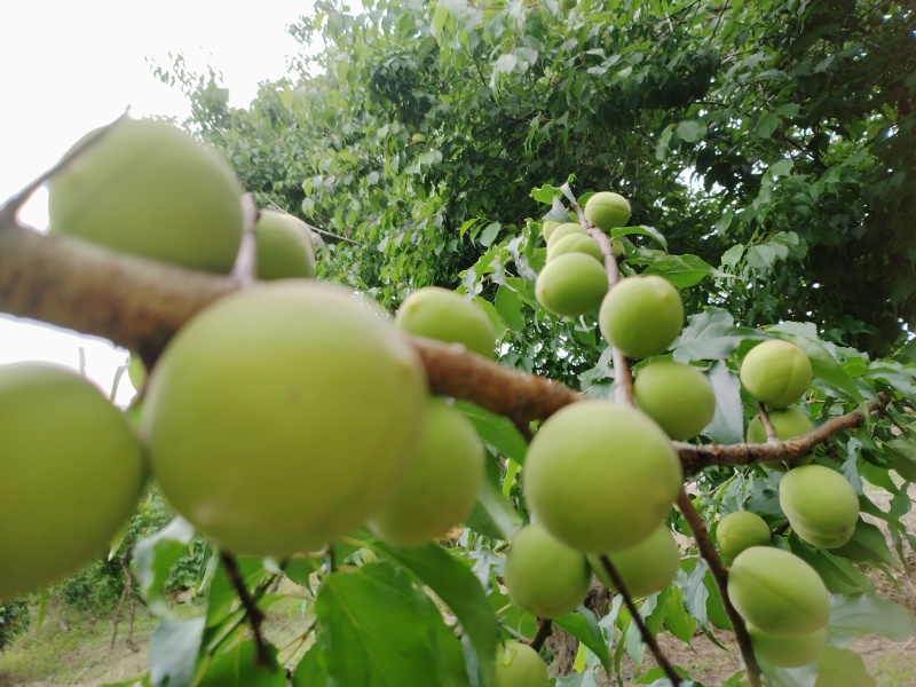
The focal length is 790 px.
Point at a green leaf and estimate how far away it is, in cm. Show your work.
Location: (160, 561)
Edge pixels: (145, 601), (179, 516)
Size in pixels = √((179 - 145)² + (601 - 516)²) = 92 px
Real size ≈ 2.4 cm
Distance from the camera = focal length · real size / size in pixels = 790 · 2.4 / 92 = 20.6 cm
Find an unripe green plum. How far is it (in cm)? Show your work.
Location: (284, 417)
Edge pixels: (172, 502), (396, 330)
Size in pixels = √((396 - 172)² + (502 - 330)²) = 282 px
Real size ≈ 3.9 cm
Distance from the camera = focal length · real size / size in pixels = 790 · 3.9 / 282 = 10.9 cm
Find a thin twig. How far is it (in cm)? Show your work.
Location: (247, 607)
Edge pixels: (224, 552), (269, 665)
Size in pixels = √((269 - 224)² + (665 - 552)²) = 122 px
Real size ≈ 2.3 cm
Distance from the camera = focal length · real size / size in pixels = 790 · 2.3 / 122 = 14.9 cm
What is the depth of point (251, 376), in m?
0.106
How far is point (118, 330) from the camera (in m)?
0.121
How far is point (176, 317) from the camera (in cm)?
11.9
